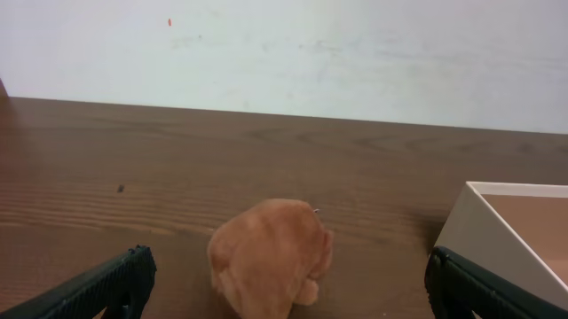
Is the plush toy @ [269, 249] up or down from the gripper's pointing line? Down.
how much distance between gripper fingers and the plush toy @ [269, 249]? 4.9 inches.
